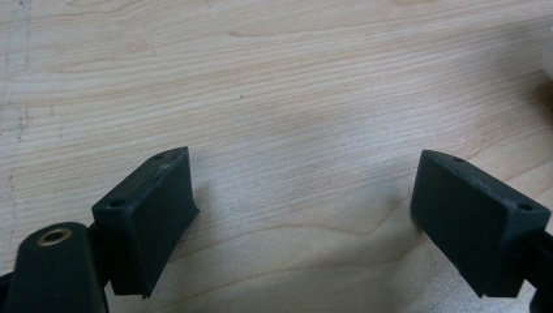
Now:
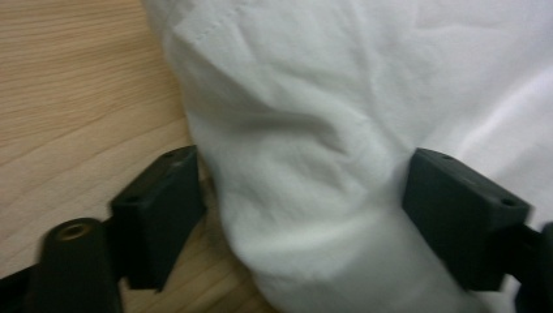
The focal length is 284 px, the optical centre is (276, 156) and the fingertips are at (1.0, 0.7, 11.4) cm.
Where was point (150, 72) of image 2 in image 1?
[503, 107]
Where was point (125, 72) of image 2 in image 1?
[479, 106]
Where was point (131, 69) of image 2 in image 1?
[483, 104]
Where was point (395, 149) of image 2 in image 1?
out of view
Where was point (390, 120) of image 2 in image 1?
out of view
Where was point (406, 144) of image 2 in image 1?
out of view
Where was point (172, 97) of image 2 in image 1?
[535, 134]
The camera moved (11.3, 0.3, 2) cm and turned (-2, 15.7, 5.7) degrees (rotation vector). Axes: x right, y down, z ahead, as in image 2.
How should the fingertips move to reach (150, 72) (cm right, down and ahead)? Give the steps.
Same point in image 1: (503, 107)
Lens distortion: small
Without the rotation = (503, 107) rotated by (2, -15.7, -5.7) degrees = (392, 89)
Shift in x = 392 − 150 = 242 px
Pixels from centre = 392 − 276 = 116 px
Depth = (focal length × move right − pixels from centre × move ahead) ÷ shift = (284 × 11.3 − 116 × 2) ÷ 242 = (3209.2 − 232) ÷ 242 = 2977.2 ÷ 242 = 12.3 cm
Right of the camera = (x − centre x) × depth ÷ focal length = (150 − 276) × 12.3 ÷ 284 = -5.5 cm
Down from the camera = (y − centre y) × depth ÷ focal length = (72 − 156) × 12.3 ÷ 284 = -3.6 cm
Offset = (right, down, depth) − fingertips = (-5.5, -3.6, 12.3) − (1.0, 0.7, 11.4) = (-6.5, -4.3, 0.9) cm
Between the fingers? no
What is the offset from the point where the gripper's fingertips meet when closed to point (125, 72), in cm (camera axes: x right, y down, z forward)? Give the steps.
Same point in image 1: (479, 106)
Lens distortion: small
Without the rotation = (479, 106) rotated by (2, -15.7, -5.7) degrees = (374, 89)
Shift in x = 374 − 125 = 249 px
Pixels from centre = 374 − 276 = 98 px
Depth = (focal length × move right − pixels from centre × move ahead) ÷ shift = (284 × 11.3 − 98 × 2) ÷ 249 = (3209.2 − 196) ÷ 249 = 3013.2 ÷ 249 = 12.1 cm
Right of the camera = (x − centre x) × depth ÷ focal length = (125 − 276) × 12.1 ÷ 284 = -6.4 cm
Down from the camera = (y − centre y) × depth ÷ focal length = (72 − 156) × 12.1 ÷ 284 = -3.6 cm
Offset = (right, down, depth) − fingertips = (-6.4, -3.6, 12.1) − (1.0, 0.7, 11.4) = (-7.4, -4.3, 0.7) cm
Between the fingers? no
